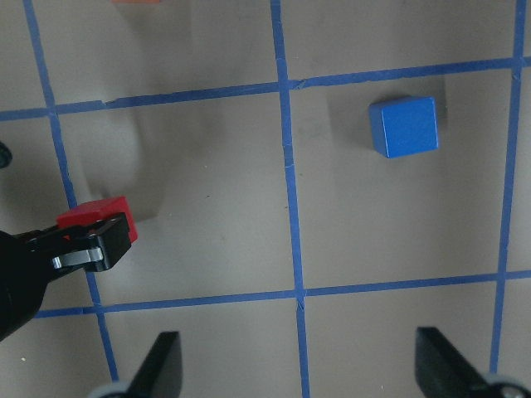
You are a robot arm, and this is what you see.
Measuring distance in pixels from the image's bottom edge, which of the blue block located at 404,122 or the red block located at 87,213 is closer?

The red block.

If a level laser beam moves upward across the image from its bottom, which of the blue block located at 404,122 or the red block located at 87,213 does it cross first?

The red block.

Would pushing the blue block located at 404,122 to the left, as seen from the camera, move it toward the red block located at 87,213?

Yes.

